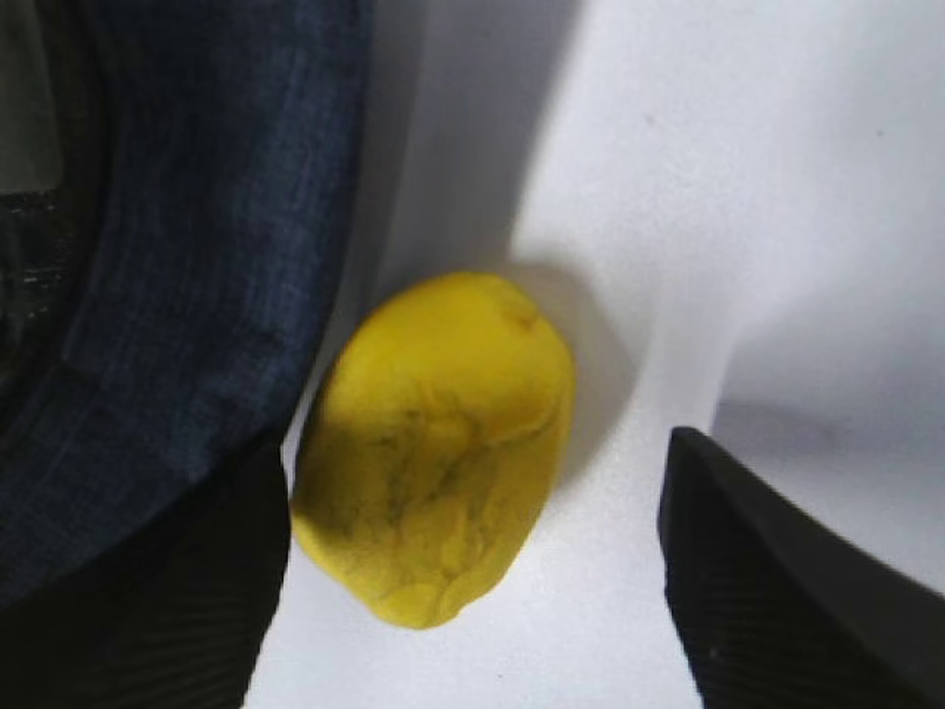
TCP delta to the lemon ... left 0.6 cm, up 0.7 cm, forward 0.2 cm
